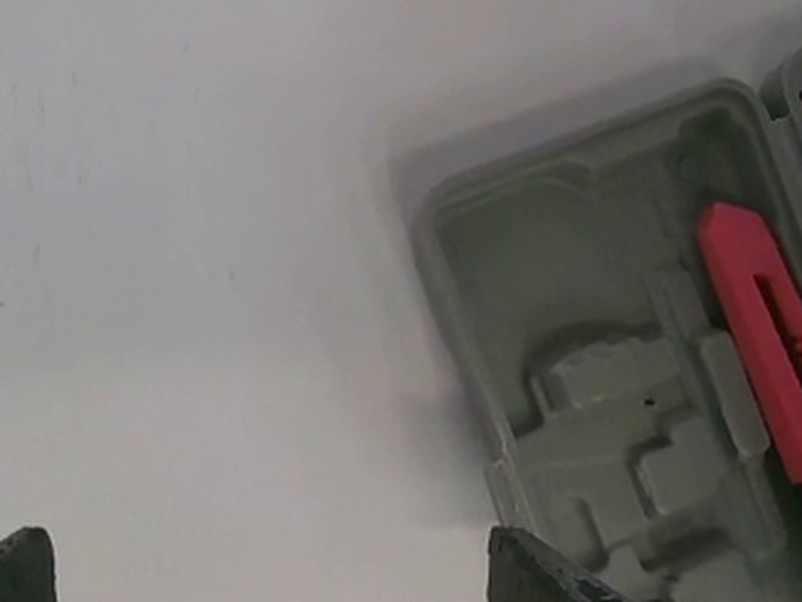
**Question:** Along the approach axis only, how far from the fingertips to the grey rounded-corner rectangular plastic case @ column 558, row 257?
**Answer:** Roughly 16.1 centimeters

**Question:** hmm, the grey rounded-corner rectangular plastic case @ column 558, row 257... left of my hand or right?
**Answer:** Right

